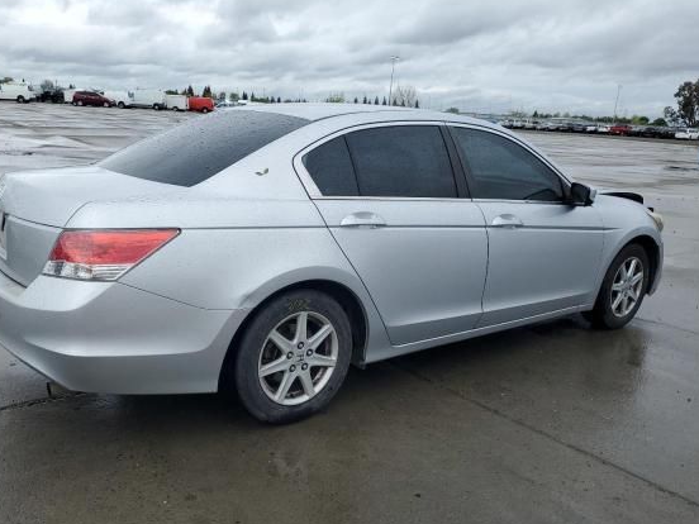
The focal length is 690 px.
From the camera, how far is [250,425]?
346cm

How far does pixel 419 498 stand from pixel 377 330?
101 centimetres

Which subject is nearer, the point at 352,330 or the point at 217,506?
the point at 217,506

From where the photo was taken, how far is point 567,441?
355 cm

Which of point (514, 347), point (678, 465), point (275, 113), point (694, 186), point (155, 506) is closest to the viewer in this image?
point (155, 506)

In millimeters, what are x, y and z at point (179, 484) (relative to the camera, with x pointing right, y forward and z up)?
(-733, 2930, -957)

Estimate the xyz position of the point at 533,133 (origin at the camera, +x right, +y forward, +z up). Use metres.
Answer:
(18.92, 71.41, 13.21)

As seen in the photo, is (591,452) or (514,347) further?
(514,347)

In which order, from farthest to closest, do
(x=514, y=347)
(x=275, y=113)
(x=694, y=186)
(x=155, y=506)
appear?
(x=694, y=186)
(x=514, y=347)
(x=275, y=113)
(x=155, y=506)

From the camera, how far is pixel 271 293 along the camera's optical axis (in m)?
3.19

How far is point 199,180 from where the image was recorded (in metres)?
3.30

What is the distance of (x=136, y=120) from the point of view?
4305 cm

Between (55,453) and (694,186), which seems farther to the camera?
(694,186)

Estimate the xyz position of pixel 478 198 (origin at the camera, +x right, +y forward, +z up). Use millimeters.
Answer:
(777, 4193, 387)

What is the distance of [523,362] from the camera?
4.65 metres

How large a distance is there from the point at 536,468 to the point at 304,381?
119cm

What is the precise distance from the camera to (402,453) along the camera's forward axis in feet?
10.9

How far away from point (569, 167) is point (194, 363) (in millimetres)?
22913

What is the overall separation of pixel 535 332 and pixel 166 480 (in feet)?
10.8

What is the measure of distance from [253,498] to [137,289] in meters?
1.01

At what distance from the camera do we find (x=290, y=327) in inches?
135

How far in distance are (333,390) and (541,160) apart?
2.24m

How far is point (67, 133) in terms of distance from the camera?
85.0 feet
